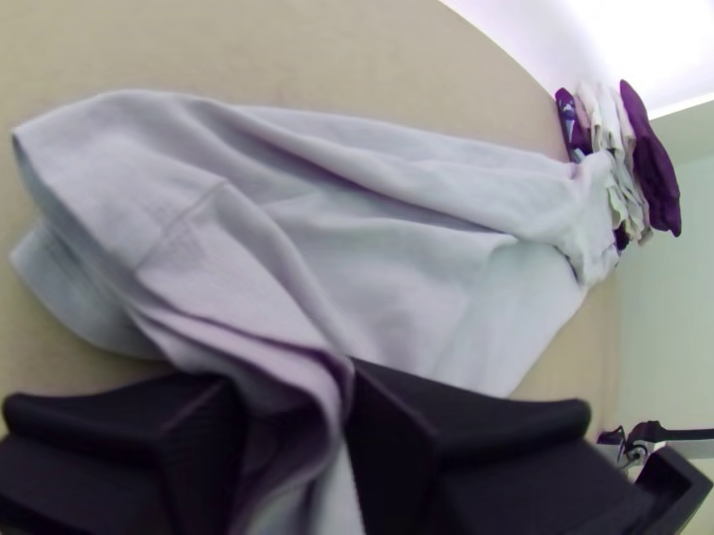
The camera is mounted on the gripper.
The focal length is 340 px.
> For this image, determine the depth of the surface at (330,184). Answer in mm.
139
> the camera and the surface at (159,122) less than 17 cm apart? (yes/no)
Yes
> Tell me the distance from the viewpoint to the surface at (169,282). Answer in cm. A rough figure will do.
8
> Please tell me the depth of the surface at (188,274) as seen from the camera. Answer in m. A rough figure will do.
0.08
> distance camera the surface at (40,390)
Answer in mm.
70
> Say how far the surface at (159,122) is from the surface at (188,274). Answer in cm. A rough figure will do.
6
